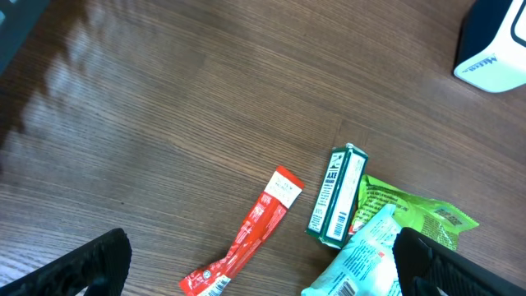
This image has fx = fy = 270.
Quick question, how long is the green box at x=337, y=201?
4in
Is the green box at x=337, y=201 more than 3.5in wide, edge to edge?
No
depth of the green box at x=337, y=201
10in
